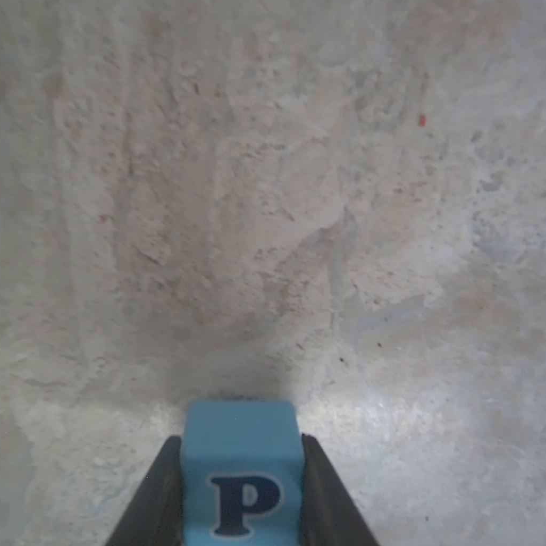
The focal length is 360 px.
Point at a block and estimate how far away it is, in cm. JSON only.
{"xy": [243, 461], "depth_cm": 7.6}
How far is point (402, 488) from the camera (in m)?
0.109
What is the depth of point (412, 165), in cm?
8.7
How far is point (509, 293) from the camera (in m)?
0.096
